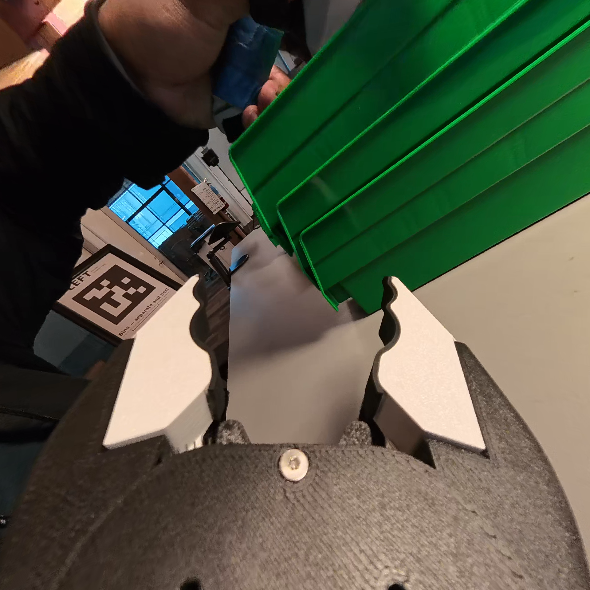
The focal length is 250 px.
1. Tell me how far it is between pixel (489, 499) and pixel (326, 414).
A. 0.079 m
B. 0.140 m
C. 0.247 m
B
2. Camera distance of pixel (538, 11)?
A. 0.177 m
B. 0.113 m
B
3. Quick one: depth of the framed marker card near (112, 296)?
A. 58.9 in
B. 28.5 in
B
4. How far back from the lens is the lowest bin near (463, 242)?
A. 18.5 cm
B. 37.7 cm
A
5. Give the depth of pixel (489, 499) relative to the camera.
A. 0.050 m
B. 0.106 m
A
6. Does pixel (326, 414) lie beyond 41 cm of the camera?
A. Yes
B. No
B
